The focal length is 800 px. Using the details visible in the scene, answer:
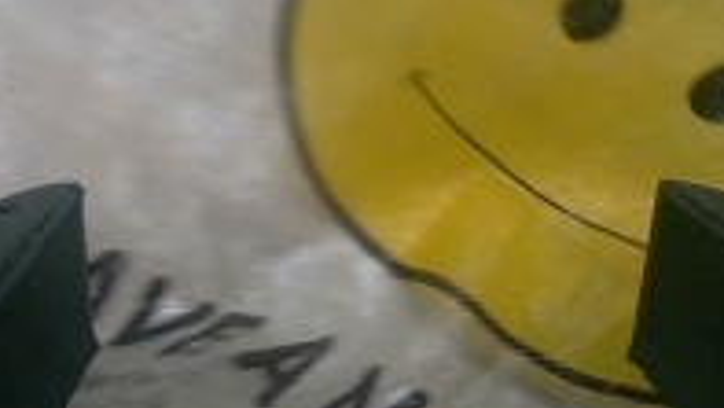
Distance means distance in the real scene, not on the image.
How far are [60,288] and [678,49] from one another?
0.292 ft

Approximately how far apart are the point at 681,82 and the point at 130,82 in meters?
0.075

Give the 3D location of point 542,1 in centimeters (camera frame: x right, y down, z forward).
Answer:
(2.9, -3.3, 13.2)

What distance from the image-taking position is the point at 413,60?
0.369 feet

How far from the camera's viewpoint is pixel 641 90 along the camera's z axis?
4.45 inches

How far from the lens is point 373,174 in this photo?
10.9 centimetres

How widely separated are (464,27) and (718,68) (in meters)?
0.035

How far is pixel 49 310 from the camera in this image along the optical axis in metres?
0.083

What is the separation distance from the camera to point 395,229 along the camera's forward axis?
10.7cm

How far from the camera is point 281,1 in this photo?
127 millimetres

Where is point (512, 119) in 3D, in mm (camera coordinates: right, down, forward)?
(20, -12, 111)

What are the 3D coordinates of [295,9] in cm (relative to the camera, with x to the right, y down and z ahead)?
(-1.1, -3.1, 12.5)

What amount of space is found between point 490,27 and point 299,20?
3.0 centimetres

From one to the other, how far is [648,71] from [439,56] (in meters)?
0.029

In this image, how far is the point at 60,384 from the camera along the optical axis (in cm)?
8.6

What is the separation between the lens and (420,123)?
0.110m

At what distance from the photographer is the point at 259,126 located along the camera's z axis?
107 mm

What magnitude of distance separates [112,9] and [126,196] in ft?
0.122
